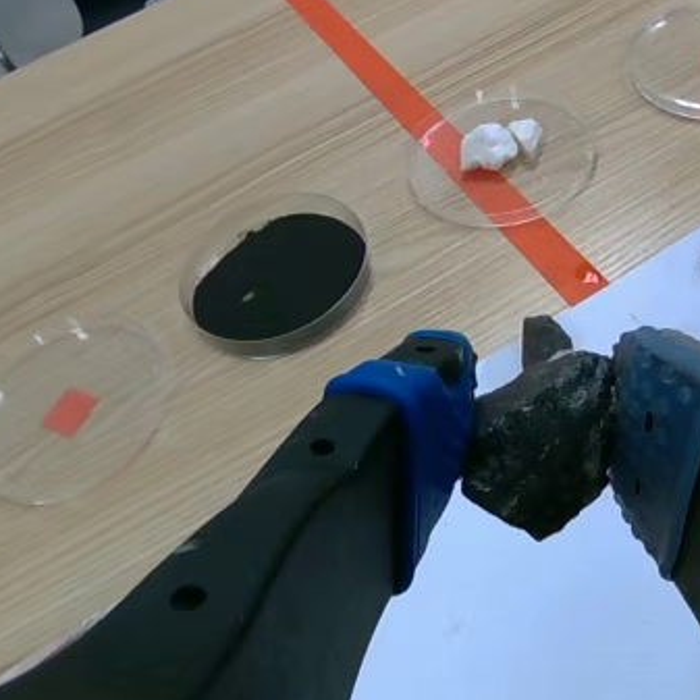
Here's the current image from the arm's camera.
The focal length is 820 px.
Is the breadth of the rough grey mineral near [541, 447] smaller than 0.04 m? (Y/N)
Y

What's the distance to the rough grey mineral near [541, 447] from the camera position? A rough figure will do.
roughly 0.14 m

